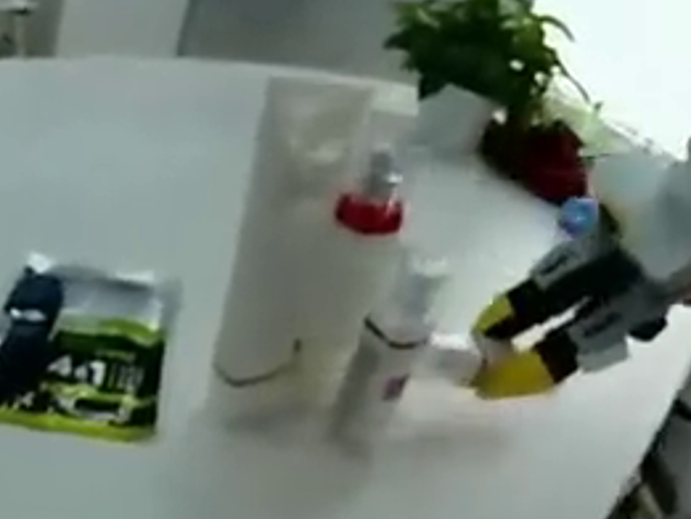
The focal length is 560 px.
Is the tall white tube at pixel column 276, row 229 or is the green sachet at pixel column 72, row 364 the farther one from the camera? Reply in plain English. Between the tall white tube at pixel column 276, row 229 and the green sachet at pixel column 72, row 364, the one lying at greater depth is the green sachet.
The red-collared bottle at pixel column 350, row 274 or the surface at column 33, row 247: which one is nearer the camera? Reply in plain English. Of the red-collared bottle at pixel column 350, row 274 and the surface at column 33, row 247, the lower depth value goes to the red-collared bottle at pixel column 350, row 274.
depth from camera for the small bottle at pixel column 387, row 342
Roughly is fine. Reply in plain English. The estimated depth of the small bottle at pixel column 387, row 342 from the camera is 0.27 meters.
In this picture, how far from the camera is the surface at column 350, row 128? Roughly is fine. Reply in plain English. From the look of it, the surface at column 350, row 128 is 0.25 meters from the camera.
